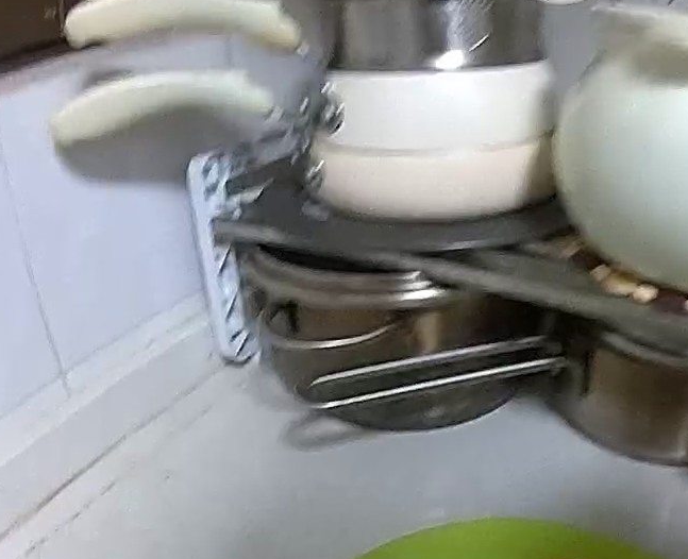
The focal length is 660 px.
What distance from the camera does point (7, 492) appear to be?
0.360 metres

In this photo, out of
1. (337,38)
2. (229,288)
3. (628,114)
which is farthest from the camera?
(229,288)

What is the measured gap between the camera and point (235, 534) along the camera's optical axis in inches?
13.67

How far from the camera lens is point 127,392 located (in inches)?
17.06

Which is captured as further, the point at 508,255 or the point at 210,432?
the point at 210,432

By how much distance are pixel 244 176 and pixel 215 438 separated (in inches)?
7.00

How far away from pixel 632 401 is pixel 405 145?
7.66 inches

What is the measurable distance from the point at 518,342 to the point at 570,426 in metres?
0.080

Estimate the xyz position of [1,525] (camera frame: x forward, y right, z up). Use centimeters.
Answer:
(35.7, -22.6, -14.0)

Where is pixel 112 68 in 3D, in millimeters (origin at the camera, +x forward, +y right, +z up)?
(391, -152, 140)

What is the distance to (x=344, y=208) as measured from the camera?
0.390 m

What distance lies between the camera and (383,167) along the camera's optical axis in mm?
361

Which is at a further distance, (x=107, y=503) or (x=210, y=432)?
(x=210, y=432)

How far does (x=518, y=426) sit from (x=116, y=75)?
0.348m

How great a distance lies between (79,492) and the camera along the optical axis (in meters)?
0.391

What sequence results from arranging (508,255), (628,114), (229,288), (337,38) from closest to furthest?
(628,114), (508,255), (337,38), (229,288)

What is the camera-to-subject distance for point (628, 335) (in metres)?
0.334

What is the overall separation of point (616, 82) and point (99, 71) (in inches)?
11.83

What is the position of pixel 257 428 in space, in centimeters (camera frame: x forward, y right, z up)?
(43.4, -6.0, -9.9)

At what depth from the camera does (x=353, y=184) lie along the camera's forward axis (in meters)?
0.375

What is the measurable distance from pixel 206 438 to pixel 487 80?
0.940ft

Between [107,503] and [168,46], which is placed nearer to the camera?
[107,503]

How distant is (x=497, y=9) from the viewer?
1.137 feet
